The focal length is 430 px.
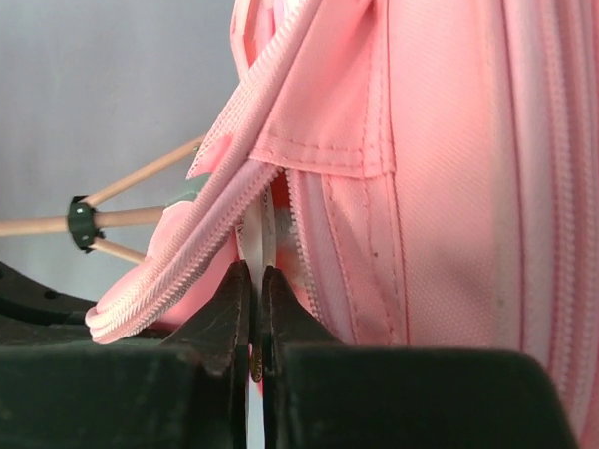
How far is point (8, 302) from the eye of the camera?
0.206 m

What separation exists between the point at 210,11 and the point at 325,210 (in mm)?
585

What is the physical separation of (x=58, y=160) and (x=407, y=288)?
0.581 meters

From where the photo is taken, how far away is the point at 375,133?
9.9cm

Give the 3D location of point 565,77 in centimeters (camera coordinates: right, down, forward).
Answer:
(4.5, -2.5, 7.6)

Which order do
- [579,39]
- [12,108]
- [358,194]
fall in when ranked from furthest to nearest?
1. [12,108]
2. [358,194]
3. [579,39]

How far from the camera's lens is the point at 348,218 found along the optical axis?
0.099 meters

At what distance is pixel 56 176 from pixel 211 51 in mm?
275

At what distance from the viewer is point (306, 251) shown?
9.9 centimetres

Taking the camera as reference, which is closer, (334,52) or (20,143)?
(334,52)

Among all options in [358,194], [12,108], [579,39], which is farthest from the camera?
[12,108]

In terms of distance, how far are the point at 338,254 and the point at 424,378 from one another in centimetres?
6.6

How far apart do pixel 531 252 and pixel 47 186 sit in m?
0.608

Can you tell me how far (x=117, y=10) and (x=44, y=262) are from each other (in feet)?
1.194

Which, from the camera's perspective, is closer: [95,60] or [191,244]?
[191,244]

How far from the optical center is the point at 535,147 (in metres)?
0.076

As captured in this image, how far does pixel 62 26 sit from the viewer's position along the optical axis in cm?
52.4

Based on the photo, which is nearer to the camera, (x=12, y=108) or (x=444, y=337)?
(x=444, y=337)

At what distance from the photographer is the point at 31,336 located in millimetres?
194

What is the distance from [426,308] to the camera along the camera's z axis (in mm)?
92

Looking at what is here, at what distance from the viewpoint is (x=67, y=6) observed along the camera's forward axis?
1.709 feet

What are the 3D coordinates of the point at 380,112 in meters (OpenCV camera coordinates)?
(0.018, -0.025, 0.099)

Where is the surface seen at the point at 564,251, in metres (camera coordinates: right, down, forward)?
(0.046, 0.005, 0.078)
